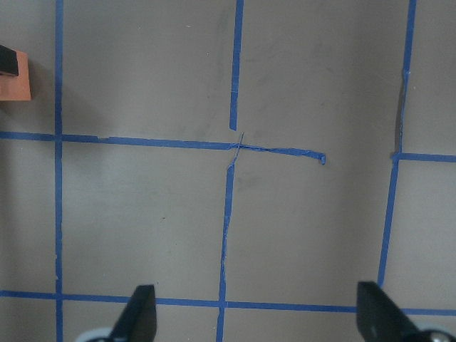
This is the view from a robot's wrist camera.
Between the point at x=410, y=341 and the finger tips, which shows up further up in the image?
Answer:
In the image, the finger tips appear further up.
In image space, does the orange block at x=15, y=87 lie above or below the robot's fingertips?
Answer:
In the shot, the orange block at x=15, y=87 is above the robot's fingertips.
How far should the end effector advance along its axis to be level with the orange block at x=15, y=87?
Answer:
Roughly 268 millimetres ahead of the tips.
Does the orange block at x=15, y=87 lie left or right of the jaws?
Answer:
Left, as far as I can tell.
